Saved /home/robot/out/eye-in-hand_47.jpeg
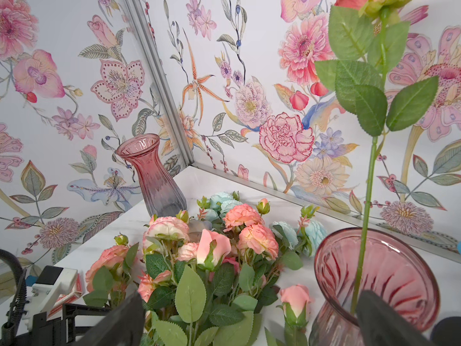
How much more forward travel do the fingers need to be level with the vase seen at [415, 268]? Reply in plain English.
Looks like 3.2 inches.
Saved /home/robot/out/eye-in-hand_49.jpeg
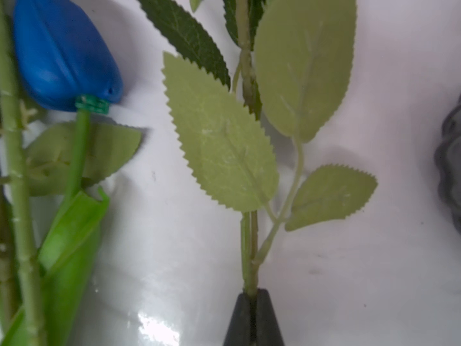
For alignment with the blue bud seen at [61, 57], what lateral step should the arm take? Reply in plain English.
Maybe 2.6 inches left.
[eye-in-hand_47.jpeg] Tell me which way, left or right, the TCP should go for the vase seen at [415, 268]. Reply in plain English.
Should be right.
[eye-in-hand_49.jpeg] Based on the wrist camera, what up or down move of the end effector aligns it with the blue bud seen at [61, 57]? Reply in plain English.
The blue bud seen at [61, 57] is 3.6 inches up.
